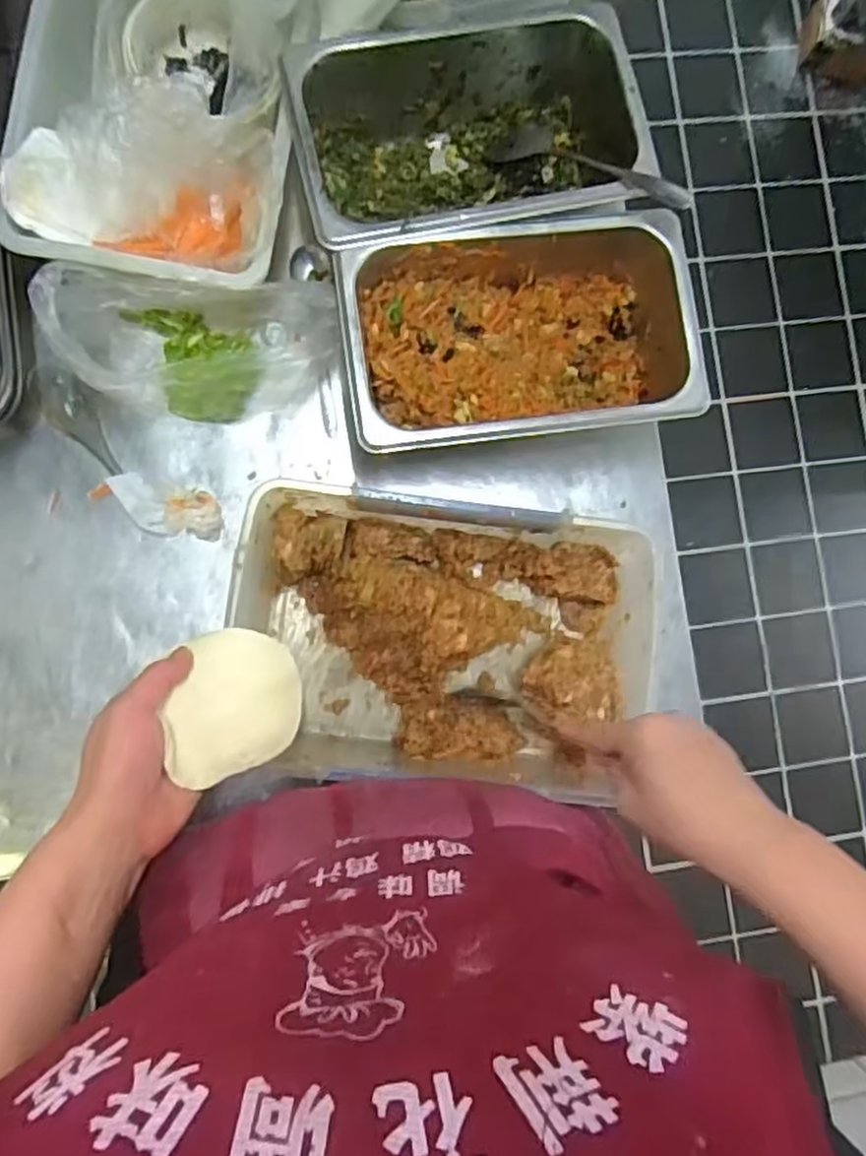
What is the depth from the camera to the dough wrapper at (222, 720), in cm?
46.3
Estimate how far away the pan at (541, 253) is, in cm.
56.0
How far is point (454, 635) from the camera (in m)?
0.499
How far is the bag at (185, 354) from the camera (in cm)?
54.3
